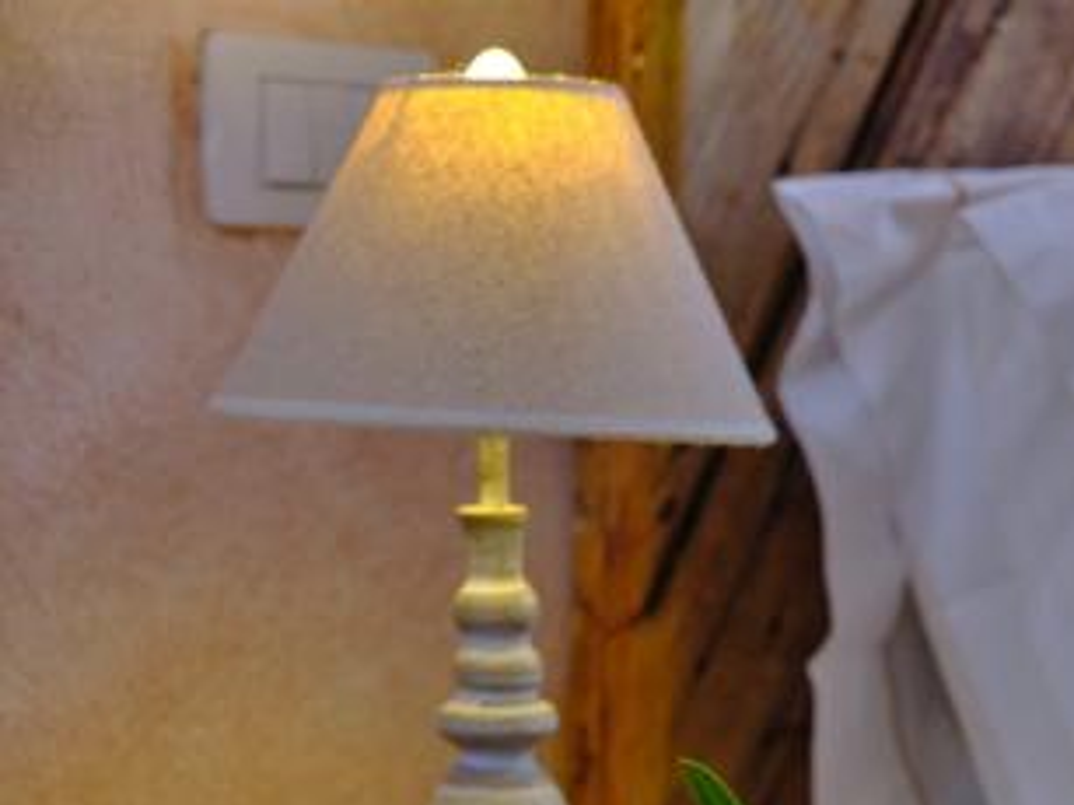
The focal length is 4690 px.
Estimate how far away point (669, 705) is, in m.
2.566
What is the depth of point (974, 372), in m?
2.511
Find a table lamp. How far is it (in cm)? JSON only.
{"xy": [495, 344], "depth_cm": 212.3}
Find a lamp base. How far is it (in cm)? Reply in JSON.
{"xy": [498, 729], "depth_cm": 225.9}
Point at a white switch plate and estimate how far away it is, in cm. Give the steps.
Location: (281, 120)
Edges: (208, 215), (355, 47)
Size in pixels = sqrt((355 - 208)**2 + (215 - 47)**2) = 223 px
Physical size ~ 11.2 cm
Depth = focal length * physical size / size in pixels = 4690 * 11.2 / 223 = 235.6 cm
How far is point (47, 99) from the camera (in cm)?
228.1
